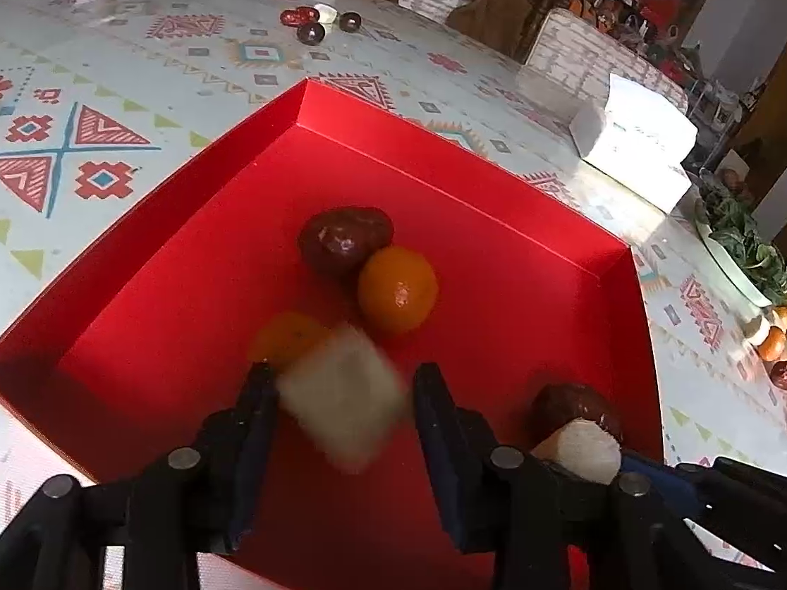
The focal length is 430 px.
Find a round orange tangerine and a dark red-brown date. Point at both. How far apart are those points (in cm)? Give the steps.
Round orange tangerine: at (398, 290), depth: about 15.9 cm
Dark red-brown date: at (345, 240), depth: about 17.0 cm
Offset in the image plane: about 2.7 cm
Depth offset = 17.0 - 15.9 = 1.1 cm
Distance = sqrt(offset in the image plane^2 + depth offset^2) = sqrt(2.7^2 + 1.1^2) = 2.9 cm
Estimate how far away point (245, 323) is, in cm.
16.1
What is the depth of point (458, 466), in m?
0.08
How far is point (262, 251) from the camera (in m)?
0.19
